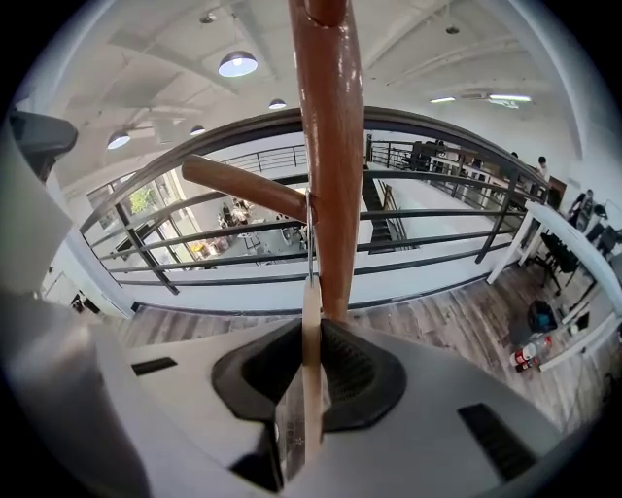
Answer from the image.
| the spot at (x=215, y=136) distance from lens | 357 millimetres. |
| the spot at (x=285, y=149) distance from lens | 4854 millimetres. |
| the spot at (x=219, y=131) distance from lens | 352 millimetres. |
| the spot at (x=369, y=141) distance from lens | 4768 millimetres. |
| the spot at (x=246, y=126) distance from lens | 356 millimetres. |
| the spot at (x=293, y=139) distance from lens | 4633 millimetres. |
